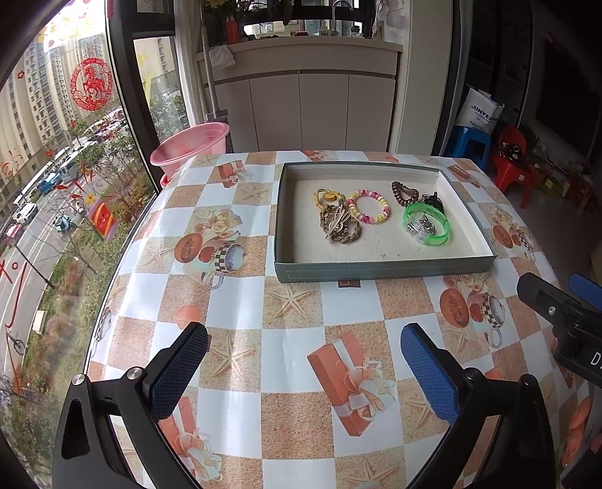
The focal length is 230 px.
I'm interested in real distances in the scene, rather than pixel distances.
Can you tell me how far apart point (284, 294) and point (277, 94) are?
1330 mm

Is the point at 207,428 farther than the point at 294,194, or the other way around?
the point at 294,194

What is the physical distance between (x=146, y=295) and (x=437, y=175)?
1.666 feet

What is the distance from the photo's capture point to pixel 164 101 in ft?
3.299

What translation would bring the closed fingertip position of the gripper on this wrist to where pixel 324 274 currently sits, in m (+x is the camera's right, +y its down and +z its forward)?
(0.023, -0.017, 0.117)

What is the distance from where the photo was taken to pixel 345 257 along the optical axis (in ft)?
0.915

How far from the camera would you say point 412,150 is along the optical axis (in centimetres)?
126.5

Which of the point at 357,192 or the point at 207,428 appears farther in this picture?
the point at 357,192

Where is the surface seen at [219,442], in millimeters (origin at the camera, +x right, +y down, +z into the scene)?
(-77, 169, 151)

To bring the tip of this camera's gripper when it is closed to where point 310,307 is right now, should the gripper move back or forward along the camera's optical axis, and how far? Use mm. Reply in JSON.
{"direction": "forward", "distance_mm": 111}

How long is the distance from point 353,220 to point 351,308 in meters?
0.120

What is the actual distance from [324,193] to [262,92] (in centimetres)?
118.3

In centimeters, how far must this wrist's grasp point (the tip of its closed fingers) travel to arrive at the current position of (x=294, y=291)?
12.6

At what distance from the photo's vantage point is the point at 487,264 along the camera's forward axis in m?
0.242

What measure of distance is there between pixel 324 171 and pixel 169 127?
1.370 m

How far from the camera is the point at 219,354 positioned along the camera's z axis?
8.17 inches

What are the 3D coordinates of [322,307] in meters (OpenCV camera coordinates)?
(0.020, 0.053, 0.241)

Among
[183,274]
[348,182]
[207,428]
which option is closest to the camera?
[207,428]

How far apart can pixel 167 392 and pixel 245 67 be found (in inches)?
57.32

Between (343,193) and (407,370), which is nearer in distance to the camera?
(407,370)

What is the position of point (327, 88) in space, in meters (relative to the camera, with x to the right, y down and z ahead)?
(0.141, -0.984, 1.085)

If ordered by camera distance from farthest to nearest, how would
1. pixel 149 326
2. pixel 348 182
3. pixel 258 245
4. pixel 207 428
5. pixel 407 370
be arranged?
1. pixel 348 182
2. pixel 258 245
3. pixel 149 326
4. pixel 407 370
5. pixel 207 428

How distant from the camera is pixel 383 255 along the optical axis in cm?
27.7

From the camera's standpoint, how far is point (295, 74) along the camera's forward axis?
3.336ft

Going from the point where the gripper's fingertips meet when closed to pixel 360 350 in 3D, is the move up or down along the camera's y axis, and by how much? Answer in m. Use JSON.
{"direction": "down", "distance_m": 0.056}

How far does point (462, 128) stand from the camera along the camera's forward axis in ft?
3.653

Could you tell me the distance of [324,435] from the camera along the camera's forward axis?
0.522 feet
